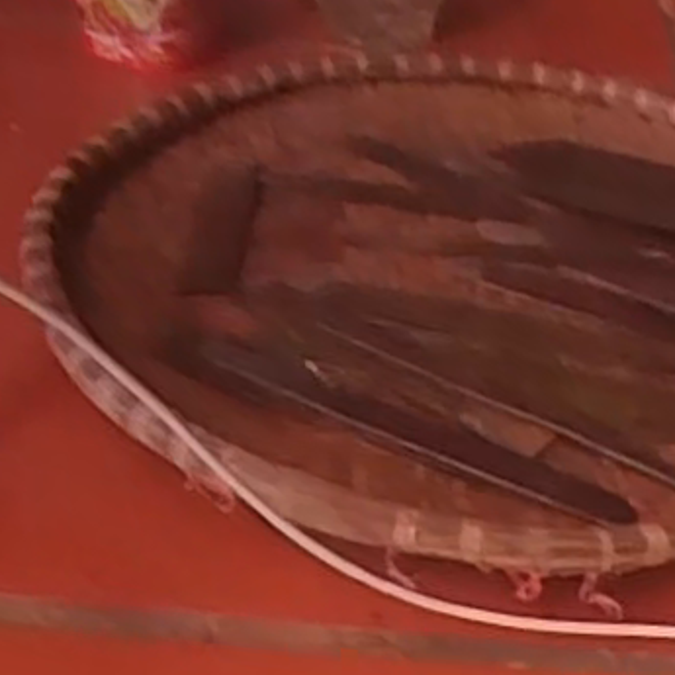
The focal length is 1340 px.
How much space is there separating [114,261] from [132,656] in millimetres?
186

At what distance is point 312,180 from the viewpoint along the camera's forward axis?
0.595 meters

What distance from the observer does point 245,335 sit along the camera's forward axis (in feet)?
1.607

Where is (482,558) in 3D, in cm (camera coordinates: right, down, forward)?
(4.1, 6.2, 37.3)

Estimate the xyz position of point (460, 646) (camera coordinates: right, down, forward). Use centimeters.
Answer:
(3.5, 8.8, 38.0)

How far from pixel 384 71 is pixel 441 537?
34.9 cm

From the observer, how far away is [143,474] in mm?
431

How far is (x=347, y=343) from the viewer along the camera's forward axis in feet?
1.600

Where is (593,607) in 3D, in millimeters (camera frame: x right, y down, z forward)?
(74, 78, 380)

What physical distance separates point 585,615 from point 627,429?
106mm

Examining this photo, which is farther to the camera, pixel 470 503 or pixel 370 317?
pixel 370 317

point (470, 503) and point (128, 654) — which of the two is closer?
point (128, 654)

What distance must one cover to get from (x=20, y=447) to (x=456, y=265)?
7.49 inches

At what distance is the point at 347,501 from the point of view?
381 mm

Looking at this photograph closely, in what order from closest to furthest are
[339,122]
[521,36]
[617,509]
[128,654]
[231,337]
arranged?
[128,654]
[617,509]
[231,337]
[339,122]
[521,36]

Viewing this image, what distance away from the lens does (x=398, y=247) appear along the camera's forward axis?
55.2 cm

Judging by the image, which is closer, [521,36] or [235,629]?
[235,629]

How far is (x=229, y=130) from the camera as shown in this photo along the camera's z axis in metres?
0.623

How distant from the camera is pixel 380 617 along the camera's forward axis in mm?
385

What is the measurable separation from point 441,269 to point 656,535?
19.0cm

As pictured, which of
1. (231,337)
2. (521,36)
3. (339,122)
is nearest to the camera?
(231,337)

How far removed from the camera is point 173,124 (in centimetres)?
59.4

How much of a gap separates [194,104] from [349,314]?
6.20 inches
